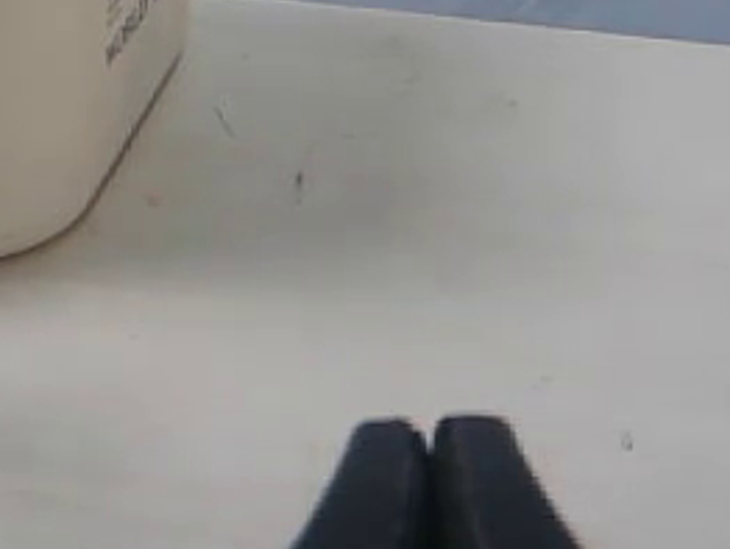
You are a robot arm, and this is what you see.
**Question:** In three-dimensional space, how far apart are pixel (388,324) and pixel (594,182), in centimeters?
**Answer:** About 13.4 centimeters

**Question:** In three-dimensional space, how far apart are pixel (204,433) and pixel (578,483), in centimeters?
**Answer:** About 11.2 centimeters

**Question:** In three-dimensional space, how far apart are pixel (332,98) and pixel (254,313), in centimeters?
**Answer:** About 16.6 centimeters

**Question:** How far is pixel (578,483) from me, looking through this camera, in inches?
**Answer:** About 16.1 inches

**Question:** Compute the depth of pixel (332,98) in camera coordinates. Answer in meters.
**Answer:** About 0.609 meters

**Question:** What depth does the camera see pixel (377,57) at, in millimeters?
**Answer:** About 650 millimeters

